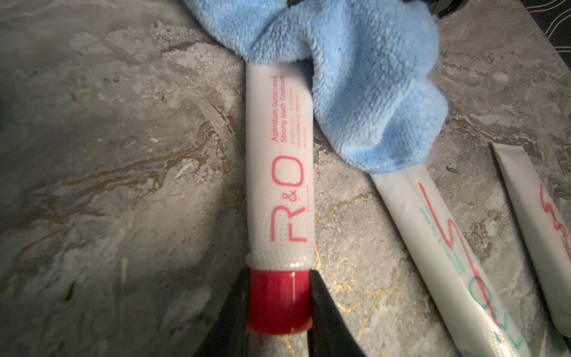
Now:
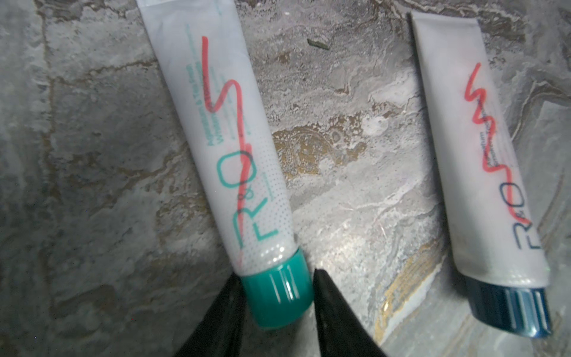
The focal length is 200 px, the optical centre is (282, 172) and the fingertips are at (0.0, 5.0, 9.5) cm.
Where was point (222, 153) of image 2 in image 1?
[467, 280]
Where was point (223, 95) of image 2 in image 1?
[451, 233]
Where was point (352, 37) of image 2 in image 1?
[466, 162]
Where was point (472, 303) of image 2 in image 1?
out of view
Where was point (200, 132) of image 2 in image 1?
[450, 265]
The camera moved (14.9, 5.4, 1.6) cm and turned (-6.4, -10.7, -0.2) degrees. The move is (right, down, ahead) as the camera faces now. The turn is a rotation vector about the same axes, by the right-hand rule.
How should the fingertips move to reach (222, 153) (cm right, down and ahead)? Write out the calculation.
Same point in image 1: (467, 280)
Lens distortion: small
With the camera's turn undone = (467, 280) rotated by (6.4, 10.7, 0.2) degrees = (536, 273)
Disparity in x = 536 − 222 = 314 px
Pixels from centre = 536 − 282 = 254 px
Depth = (focal length × move right − pixels from centre × move ahead) / disparity = (200 × 14.9 − 254 × 1.6) / 314 = (2980 − 406.4) / 314 = 2573.6 / 314 = 8.2 cm
Right of the camera = (x − centre x) × depth / focal length = (222 − 282) × 8.2 / 200 = -2.5 cm
Down from the camera = (y − centre y) × depth / focal length = (153 − 172) × 8.2 / 200 = -0.8 cm
Offset = (right, down, depth) − fingertips = (-2.5, -0.8, 8.2) − (0.0, 5.0, 9.5) = (-2.5, -5.8, -1.3) cm
Would the fingertips close on that exact spot? no
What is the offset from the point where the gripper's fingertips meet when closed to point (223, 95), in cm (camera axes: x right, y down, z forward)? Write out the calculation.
Same point in image 1: (451, 233)
Lens distortion: small
With the camera's turn undone = (451, 233) rotated by (6.4, 10.7, 0.2) degrees = (520, 220)
Disparity in x = 520 − 223 = 297 px
Pixels from centre = 520 − 282 = 238 px
Depth = (focal length × move right − pixels from centre × move ahead) / disparity = (200 × 14.9 − 238 × 1.6) / 297 = (2980 − 380.8) / 297 = 2599.2 / 297 = 8.8 cm
Right of the camera ≈ -2.6 cm
Down from the camera ≈ -3.1 cm
Offset = (right, down, depth) − fingertips = (-2.6, -3.1, 8.8) − (0.0, 5.0, 9.5) = (-2.6, -8.1, -0.7) cm
Would the fingertips close on that exact spot? no
